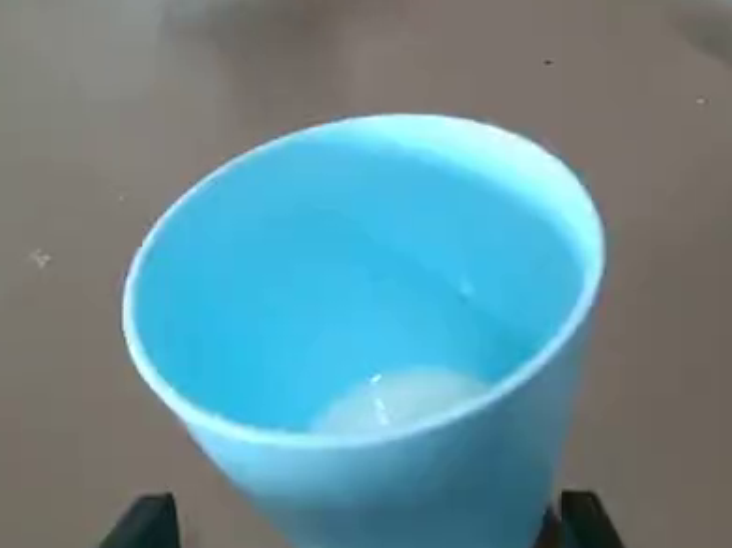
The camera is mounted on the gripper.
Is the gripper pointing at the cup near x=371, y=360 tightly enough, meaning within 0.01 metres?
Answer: No.
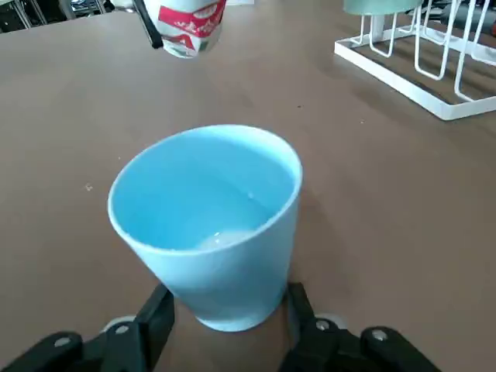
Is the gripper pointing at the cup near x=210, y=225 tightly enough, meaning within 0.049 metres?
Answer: Yes.
